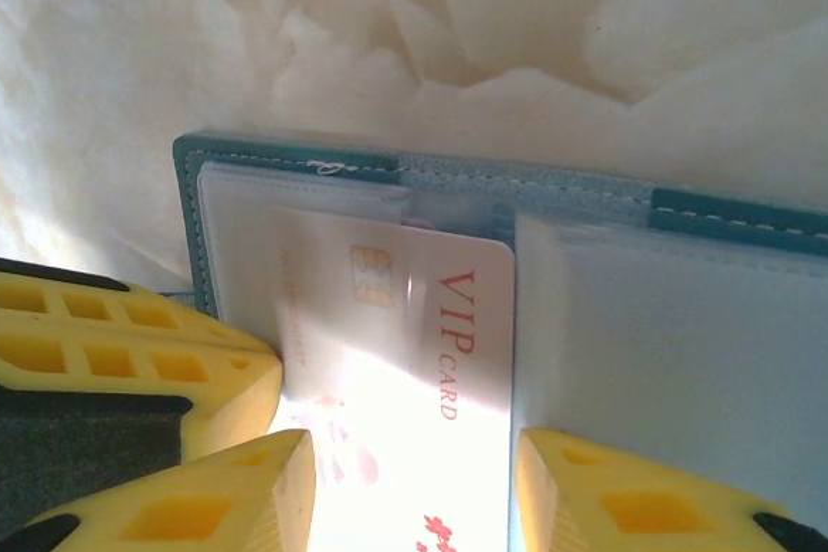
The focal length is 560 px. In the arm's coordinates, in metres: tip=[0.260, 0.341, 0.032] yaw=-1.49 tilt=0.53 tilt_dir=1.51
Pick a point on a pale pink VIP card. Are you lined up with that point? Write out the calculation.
Pale pink VIP card: pixel (394, 315)
Going straight down, the gripper lands at: (456, 406)
Offset right in the picture ~ -0.014 m
Offset up in the picture ~ 0.016 m
Picture right, in the arm's axes = (cos(yaw), sin(yaw)) = (cos(-1.49), sin(-1.49)) = (0.081, -0.997)
Picture up, in the arm's axes = (-sin(yaw), cos(yaw)) = (0.997, 0.081)
Move = offset right * picture right + offset up * picture up = -0.014 * (0.081, -0.997) + 0.016 * (0.997, 0.081) = (0.015, 0.015) m
Goal = tip + move = (0.260, 0.341) + (0.015, 0.015) = (0.275, 0.356) m
Length of the move = sqrt(0.015**2 + 0.015**2) = 0.021 m
Lined up (within 0.02 m)? 0.021 >= 0.02, so no
